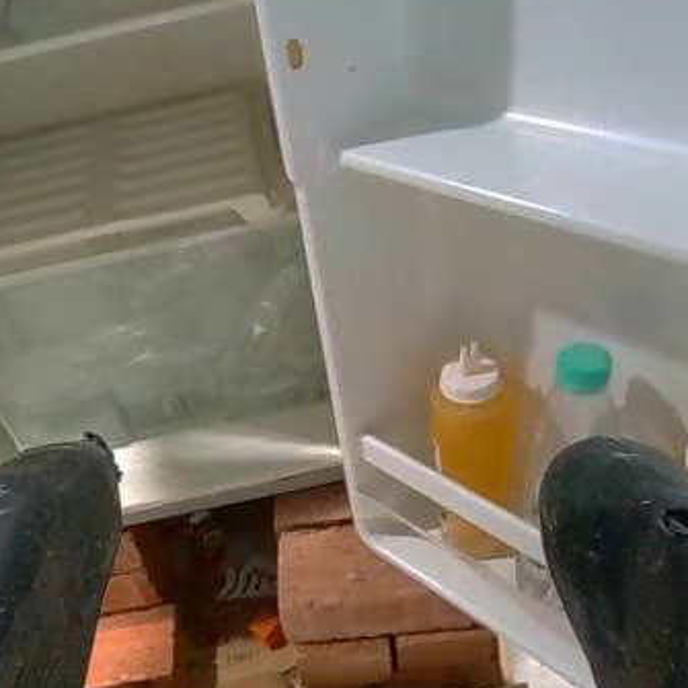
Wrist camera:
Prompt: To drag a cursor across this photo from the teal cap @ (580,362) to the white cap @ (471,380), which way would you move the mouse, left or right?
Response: left

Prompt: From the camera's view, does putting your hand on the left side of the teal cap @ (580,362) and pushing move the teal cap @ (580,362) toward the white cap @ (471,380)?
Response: no

